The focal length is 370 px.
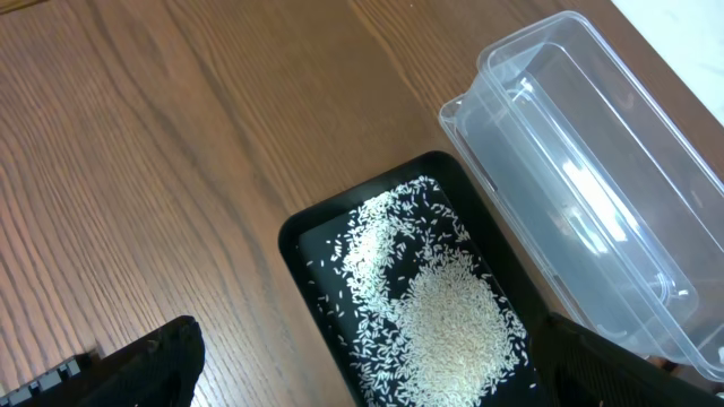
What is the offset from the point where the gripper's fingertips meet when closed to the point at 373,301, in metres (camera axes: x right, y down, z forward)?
(0.009, 0.056, 0.244)

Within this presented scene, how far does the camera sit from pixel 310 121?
0.383m

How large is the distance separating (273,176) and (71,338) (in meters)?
0.212

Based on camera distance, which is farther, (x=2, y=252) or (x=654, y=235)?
(x=654, y=235)

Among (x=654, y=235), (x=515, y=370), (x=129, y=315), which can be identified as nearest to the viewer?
(x=129, y=315)

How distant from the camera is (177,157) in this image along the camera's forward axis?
0.351m

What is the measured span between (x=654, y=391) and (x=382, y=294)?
291 millimetres

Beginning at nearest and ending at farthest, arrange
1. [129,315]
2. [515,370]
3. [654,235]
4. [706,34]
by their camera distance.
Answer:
[129,315], [515,370], [654,235], [706,34]

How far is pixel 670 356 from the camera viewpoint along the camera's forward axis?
0.973ft

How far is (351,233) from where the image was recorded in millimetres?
354

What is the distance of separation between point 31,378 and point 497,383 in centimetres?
38.7

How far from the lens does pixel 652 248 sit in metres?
0.394

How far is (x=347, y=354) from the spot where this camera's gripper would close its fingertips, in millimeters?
249

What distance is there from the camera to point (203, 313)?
0.315 metres

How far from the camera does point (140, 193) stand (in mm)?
336

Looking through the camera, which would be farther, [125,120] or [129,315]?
[125,120]

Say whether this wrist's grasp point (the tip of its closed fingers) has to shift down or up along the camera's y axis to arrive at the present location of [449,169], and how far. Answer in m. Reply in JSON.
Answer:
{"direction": "up", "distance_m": 0.069}

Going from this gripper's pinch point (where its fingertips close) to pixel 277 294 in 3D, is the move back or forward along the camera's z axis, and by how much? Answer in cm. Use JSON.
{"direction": "forward", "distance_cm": 23.4}

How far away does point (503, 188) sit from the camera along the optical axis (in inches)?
15.01

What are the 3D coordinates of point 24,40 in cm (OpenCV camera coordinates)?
(-33.9, -16.4, 36.3)

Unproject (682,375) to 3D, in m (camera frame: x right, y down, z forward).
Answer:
(0.321, 0.174, 0.368)

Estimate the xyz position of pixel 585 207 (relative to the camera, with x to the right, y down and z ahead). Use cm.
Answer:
(17.9, 0.3, 29.5)

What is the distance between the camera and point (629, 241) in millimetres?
398

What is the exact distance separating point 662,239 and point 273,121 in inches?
16.61

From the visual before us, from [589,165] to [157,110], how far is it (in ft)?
1.524

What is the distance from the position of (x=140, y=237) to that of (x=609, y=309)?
16.93 inches

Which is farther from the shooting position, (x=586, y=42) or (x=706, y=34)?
(x=706, y=34)
